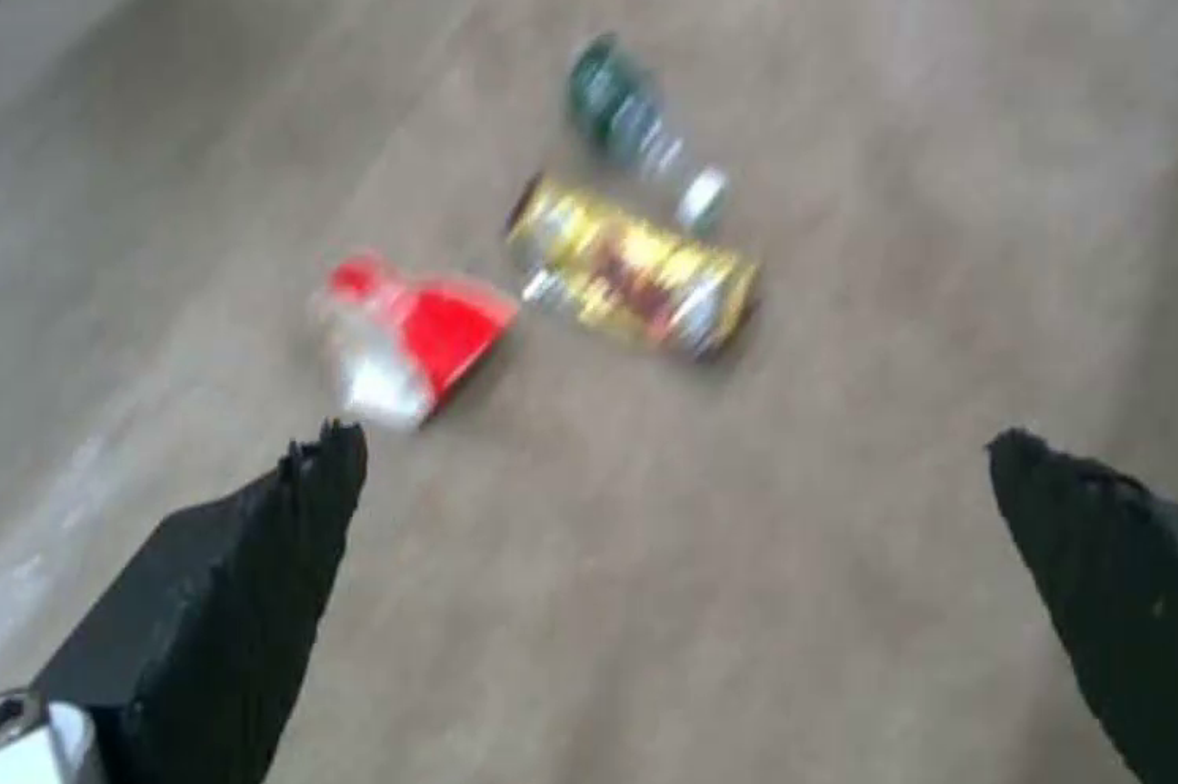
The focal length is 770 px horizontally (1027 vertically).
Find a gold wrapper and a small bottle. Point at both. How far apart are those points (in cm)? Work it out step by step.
Gold wrapper: at (626, 277), depth: about 59.7 cm
Small bottle: at (615, 100), depth: about 62.0 cm
Difference across the image: about 11.2 cm
Depth difference = 62.0 - 59.7 = 2.3 cm
Distance = sqrt(difference across the image^2 + depth difference^2) = sqrt(11.2^2 + 2.3^2) = 11.4 cm
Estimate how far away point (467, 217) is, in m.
0.655
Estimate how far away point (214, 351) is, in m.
0.611
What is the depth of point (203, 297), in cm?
63.5
